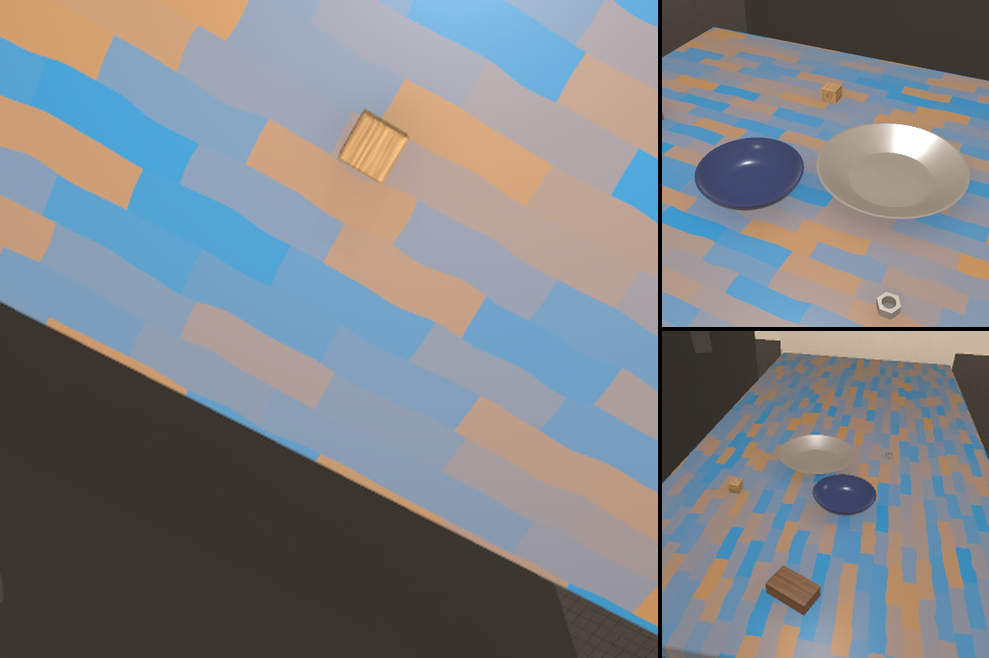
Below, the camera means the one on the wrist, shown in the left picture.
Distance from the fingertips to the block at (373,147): 27 cm.
